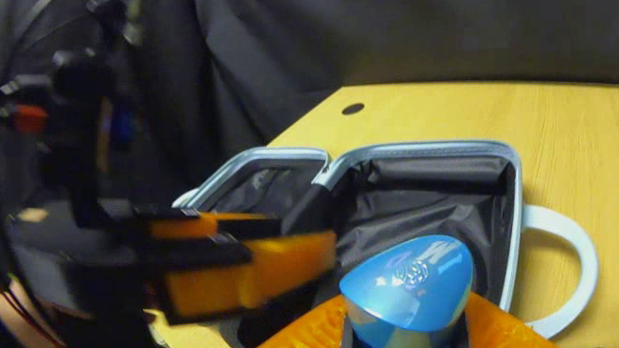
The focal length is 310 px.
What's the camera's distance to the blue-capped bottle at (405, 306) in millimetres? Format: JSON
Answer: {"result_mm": 79}
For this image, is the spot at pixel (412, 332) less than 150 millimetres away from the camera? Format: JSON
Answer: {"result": true}
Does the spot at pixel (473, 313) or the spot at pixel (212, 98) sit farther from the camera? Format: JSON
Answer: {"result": "spot at pixel (212, 98)"}
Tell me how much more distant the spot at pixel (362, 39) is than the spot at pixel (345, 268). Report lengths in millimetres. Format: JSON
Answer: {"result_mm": 324}
